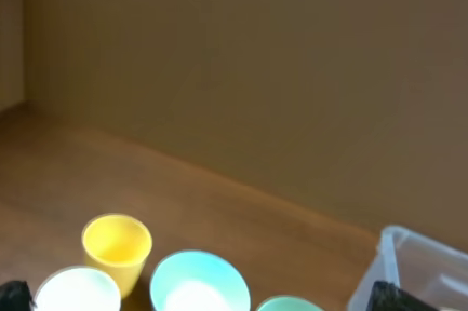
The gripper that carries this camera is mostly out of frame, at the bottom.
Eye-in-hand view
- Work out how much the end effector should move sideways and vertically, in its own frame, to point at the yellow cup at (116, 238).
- left: 10.6 centimeters, down: 19.0 centimeters
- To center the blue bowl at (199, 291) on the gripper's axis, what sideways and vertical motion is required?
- left: 0.3 centimeters, down: 27.1 centimeters
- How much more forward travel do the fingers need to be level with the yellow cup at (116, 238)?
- roughly 28.3 centimeters
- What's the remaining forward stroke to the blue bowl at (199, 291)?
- roughly 27.6 centimeters
